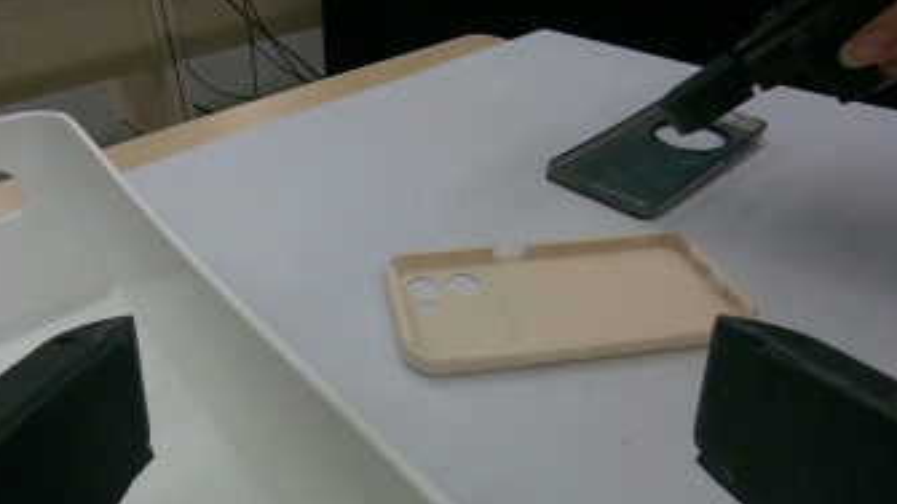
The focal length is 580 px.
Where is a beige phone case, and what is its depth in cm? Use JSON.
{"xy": [568, 304], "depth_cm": 29.1}
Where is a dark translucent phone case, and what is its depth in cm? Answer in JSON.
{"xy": [646, 167], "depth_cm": 39.0}
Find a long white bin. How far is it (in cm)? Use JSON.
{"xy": [210, 296], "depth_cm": 16.4}
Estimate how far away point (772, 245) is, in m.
0.334
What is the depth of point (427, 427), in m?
0.233
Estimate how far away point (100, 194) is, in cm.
23.2
